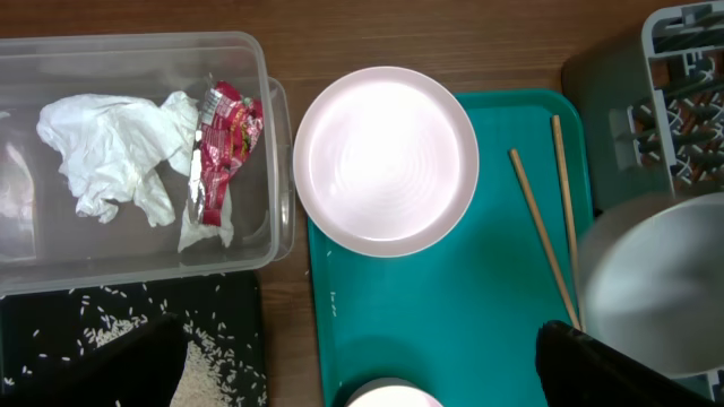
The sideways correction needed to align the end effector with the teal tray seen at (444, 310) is 3.4 inches to the right.
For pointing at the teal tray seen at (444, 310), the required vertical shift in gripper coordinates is down.
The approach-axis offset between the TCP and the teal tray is 9.2 inches.
